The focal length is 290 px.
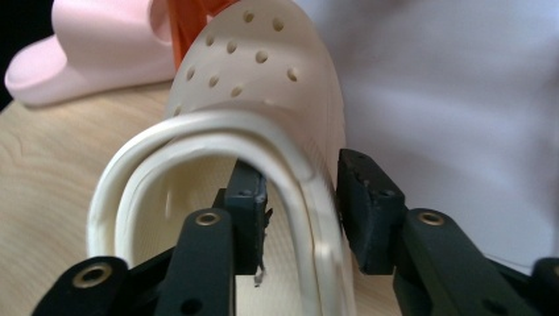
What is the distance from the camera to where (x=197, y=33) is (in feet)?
0.627

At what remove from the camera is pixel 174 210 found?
0.428ft

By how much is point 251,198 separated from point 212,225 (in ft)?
0.038

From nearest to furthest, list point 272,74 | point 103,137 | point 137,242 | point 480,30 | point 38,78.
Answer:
point 137,242 < point 272,74 < point 480,30 < point 103,137 < point 38,78

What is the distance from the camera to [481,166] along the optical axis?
155mm

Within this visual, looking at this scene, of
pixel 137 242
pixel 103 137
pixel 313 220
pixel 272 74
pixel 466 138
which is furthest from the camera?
pixel 103 137

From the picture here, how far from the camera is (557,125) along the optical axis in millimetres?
154

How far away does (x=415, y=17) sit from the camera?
0.218m

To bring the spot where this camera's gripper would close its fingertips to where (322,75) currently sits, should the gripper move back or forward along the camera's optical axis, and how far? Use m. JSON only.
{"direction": "forward", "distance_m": 0.020}

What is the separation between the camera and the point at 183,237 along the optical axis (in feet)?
0.208

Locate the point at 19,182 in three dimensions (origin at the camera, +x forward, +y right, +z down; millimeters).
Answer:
(263, -240, 23)

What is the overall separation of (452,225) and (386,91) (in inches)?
5.70

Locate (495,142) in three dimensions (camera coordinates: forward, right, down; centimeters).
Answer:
(15.8, 12.0, -0.8)

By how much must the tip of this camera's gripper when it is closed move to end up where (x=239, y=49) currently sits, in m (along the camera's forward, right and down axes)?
(0.024, -0.028, -0.058)

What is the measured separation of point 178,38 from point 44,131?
208 mm

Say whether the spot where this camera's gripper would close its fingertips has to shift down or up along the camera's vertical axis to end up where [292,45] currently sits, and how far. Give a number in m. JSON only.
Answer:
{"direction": "up", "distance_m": 0.059}

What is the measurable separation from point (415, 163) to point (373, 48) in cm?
10.1

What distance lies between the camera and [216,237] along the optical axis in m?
0.064

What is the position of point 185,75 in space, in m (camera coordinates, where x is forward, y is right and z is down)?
(0.148, -0.048, -0.043)

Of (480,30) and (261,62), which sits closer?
(261,62)

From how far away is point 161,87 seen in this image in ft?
0.904

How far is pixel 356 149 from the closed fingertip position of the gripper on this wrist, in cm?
8.0

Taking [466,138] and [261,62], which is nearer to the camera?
[261,62]

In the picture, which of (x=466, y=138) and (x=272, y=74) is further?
(x=466, y=138)

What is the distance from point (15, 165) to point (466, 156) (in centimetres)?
38.0

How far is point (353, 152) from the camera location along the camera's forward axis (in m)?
0.104

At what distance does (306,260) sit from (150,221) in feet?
0.213
